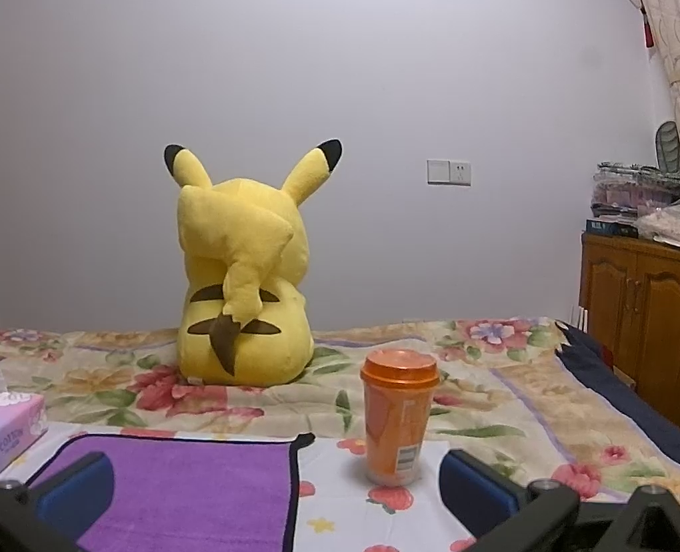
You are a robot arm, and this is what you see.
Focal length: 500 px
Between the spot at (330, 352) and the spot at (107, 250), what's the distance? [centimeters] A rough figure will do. 118 centimeters.
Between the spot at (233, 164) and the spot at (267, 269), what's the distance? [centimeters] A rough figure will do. 108 centimeters.
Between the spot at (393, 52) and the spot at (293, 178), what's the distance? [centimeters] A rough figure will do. 108 centimeters.
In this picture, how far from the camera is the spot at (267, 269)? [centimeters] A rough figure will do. 78 centimeters.
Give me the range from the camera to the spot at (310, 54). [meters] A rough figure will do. 1.71 meters.
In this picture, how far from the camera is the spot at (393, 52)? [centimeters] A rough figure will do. 172 centimeters.
